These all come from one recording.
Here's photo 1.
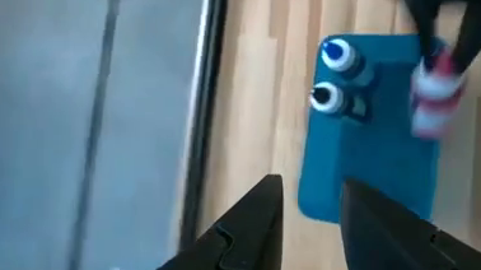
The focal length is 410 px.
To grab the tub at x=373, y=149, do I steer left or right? Right.
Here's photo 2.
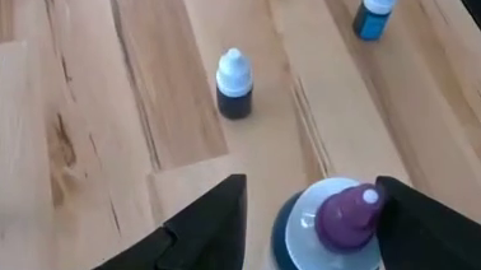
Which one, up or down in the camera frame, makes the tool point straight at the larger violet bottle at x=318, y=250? Down.
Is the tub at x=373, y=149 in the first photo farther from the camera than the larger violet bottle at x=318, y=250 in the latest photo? Yes.
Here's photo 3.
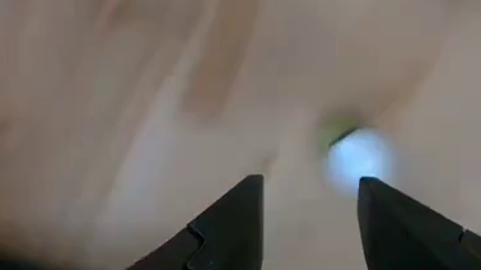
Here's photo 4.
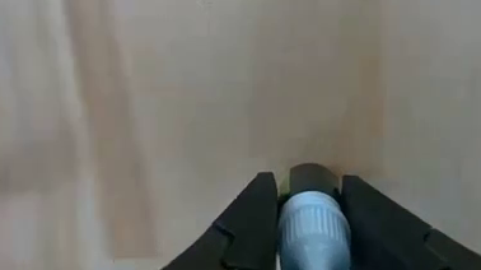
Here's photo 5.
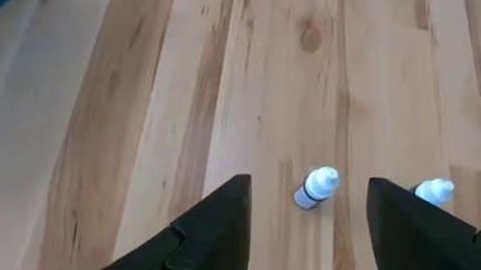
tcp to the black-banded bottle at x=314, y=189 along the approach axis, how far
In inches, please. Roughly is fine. 5 inches.
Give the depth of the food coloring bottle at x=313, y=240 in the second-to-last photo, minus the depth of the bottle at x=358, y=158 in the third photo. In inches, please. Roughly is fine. -4 inches.
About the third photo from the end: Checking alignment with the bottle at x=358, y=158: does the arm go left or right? Right.
